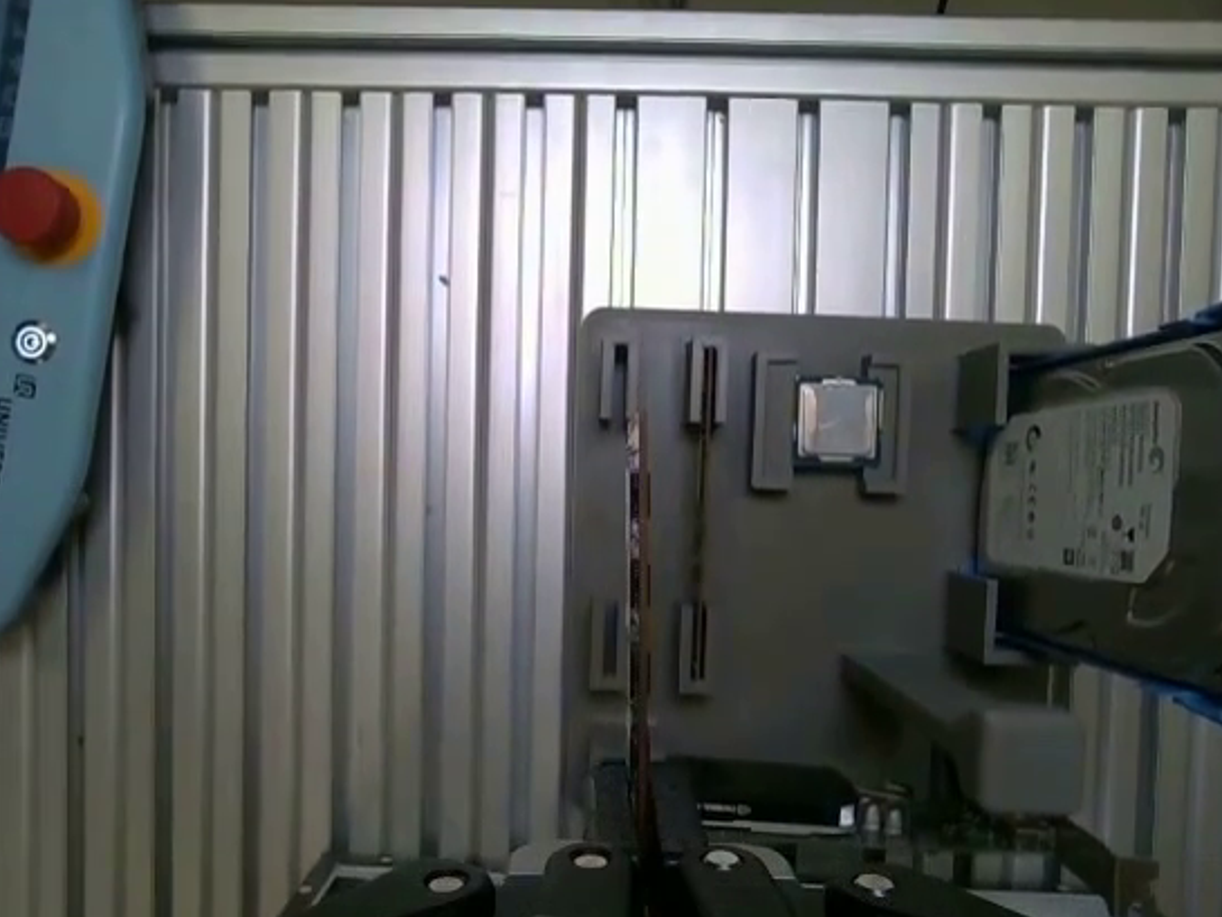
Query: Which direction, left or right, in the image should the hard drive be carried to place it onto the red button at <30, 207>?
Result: left
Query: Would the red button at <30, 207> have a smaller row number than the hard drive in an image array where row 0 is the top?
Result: yes
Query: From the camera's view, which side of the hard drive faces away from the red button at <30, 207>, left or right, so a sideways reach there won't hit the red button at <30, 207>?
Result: right
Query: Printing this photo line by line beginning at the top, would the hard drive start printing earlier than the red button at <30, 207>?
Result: no
